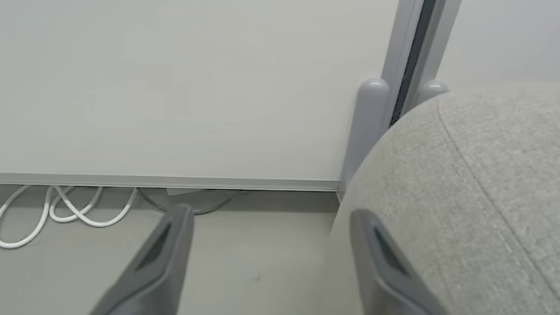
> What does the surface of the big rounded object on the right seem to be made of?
It seems to be made of woven fabric.
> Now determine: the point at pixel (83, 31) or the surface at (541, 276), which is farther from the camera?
the point at pixel (83, 31)
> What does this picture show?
A robot gripper's two dark grey fingers reach into view in front of a white panel, with a light grey fabric-covered object on the right and cables on the floor.
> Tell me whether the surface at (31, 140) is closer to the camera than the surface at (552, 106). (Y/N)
N
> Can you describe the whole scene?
A large, plain white panel with a grey frame fills much of the view, with a grey floor beneath it. White cables lie looped at the lower left, and a rounded, light grey upholstered object takes up the right side. Two dark gripper fingers stick up from the bottom edge.
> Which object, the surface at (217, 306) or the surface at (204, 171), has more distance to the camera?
the surface at (204, 171)
